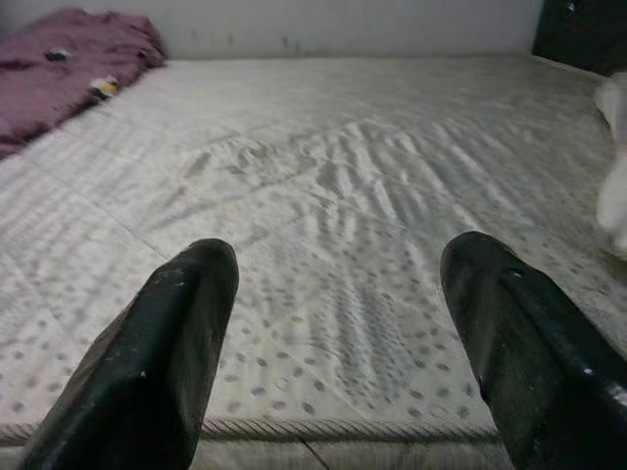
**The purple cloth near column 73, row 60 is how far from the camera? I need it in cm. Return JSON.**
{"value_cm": 105.1}

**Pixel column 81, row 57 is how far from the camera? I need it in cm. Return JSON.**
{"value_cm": 107.3}

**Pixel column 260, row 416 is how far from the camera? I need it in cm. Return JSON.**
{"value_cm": 24.3}

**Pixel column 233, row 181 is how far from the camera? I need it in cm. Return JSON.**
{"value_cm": 52.6}

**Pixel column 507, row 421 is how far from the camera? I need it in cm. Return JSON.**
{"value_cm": 7.3}

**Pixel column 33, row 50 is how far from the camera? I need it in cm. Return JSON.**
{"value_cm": 106.2}

